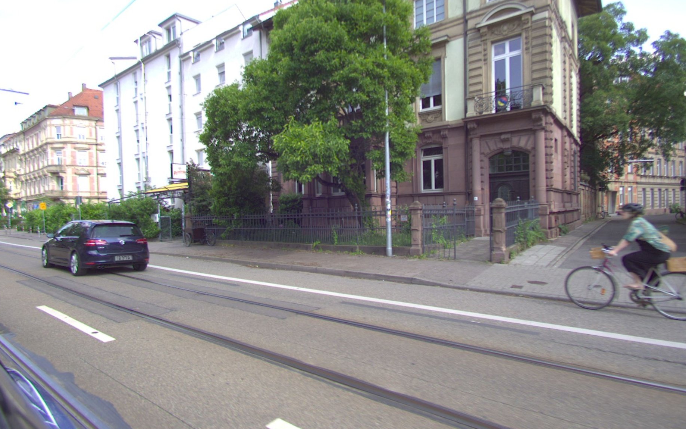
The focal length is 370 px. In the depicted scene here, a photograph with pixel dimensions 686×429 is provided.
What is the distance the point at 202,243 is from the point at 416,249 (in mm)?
11417

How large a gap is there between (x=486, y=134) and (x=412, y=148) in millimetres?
5062

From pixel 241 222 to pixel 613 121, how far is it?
26050mm

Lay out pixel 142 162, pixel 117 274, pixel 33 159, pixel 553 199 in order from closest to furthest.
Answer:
pixel 117 274
pixel 553 199
pixel 142 162
pixel 33 159

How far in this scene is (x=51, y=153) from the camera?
173 ft

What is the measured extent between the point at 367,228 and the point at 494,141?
6.40m

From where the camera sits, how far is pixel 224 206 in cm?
1719

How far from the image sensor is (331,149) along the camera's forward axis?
432 inches

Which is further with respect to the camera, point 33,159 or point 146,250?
point 33,159

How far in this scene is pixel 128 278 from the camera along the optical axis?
30.9 ft

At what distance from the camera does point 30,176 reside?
59289 mm

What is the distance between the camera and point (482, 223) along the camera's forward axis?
15.9 m

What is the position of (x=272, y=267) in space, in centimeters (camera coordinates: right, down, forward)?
(-222, 162, 1168)

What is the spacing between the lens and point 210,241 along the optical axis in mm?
17464

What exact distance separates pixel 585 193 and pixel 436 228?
1954 cm

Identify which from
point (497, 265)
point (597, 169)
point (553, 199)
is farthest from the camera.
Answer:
point (597, 169)

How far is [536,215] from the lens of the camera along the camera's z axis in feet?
45.3

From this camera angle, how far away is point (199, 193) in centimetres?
1983

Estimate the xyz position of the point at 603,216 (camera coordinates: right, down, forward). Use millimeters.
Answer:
(23396, 175, 33992)

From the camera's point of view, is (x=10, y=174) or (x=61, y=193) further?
(x=10, y=174)

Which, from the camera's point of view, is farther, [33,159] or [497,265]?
[33,159]

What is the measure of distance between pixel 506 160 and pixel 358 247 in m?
7.62

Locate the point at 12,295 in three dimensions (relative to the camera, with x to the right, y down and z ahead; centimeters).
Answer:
(-682, 163, 753)
